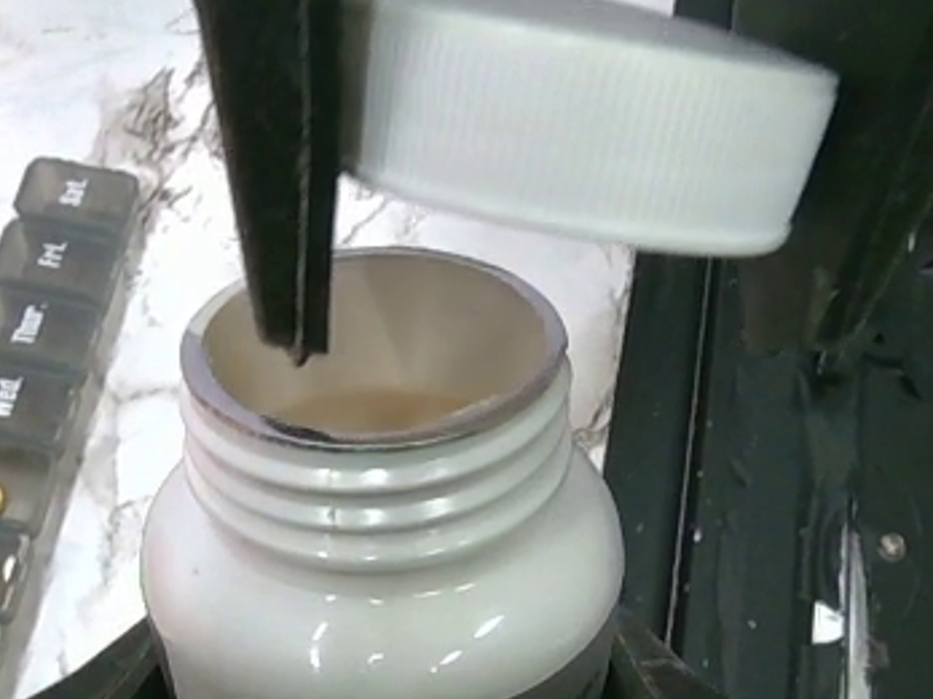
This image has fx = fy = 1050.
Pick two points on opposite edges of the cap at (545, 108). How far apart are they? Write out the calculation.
Physical size ≈ 3.3 cm
Endpoints: (344, 67), (811, 164)
Apparent size = √((811 − 344)² + (164 − 67)²) = 477 px
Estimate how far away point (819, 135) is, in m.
0.075
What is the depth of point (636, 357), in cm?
41.7
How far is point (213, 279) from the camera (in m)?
0.393
